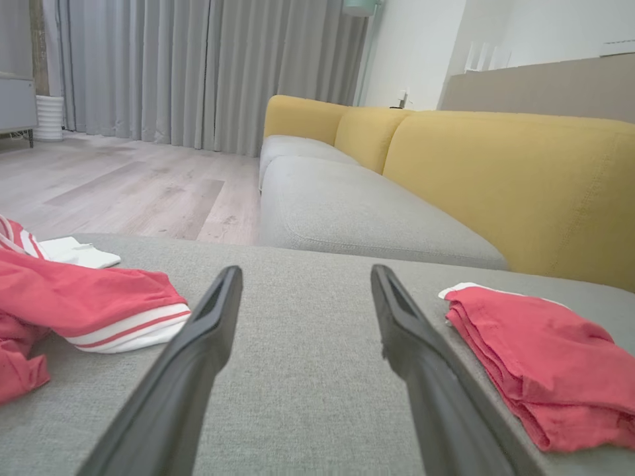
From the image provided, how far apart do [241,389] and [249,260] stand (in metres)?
0.21

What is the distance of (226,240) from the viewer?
139.9 centimetres

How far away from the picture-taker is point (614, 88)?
0.93 m

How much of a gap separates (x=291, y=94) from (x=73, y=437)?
150.34 inches

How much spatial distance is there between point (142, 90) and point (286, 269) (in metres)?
3.77

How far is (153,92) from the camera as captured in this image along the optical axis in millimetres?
3360

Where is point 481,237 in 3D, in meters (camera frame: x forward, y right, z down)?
(0.936, 0.471, -0.002)

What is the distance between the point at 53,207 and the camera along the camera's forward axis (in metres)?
1.41

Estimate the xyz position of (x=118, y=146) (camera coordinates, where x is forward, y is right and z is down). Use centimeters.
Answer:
(299.5, -188.7, -87.1)

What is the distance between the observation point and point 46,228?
3.939 feet

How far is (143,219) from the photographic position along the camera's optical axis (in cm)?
145.2

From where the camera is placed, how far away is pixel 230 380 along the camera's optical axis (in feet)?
0.75

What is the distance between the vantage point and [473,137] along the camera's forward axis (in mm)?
1054

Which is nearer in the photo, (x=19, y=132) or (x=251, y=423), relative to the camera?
(x=251, y=423)

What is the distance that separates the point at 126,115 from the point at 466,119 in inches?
138.13

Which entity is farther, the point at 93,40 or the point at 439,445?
the point at 93,40
